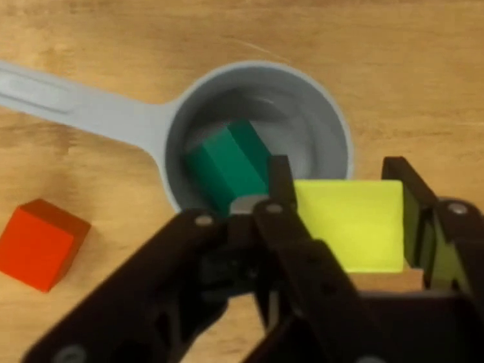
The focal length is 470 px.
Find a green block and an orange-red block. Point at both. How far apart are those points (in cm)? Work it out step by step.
Green block: at (228, 166), depth ≈ 22.6 cm
Orange-red block: at (32, 246), depth ≈ 23.1 cm
Difference in the image plane ≈ 10.4 cm
Depth difference = 23.1 - 22.6 = 0.5 cm
Total distance = sqrt(difference in the image plane^2 + depth difference^2) = sqrt(10.4^2 + 0.5^2) = 10.4 cm
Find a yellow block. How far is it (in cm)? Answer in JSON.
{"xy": [351, 228], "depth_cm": 14.6}
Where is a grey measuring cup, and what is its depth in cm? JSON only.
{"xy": [254, 66], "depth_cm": 20.9}
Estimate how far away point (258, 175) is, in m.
0.227
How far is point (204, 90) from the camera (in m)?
0.220
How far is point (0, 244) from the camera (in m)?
0.231
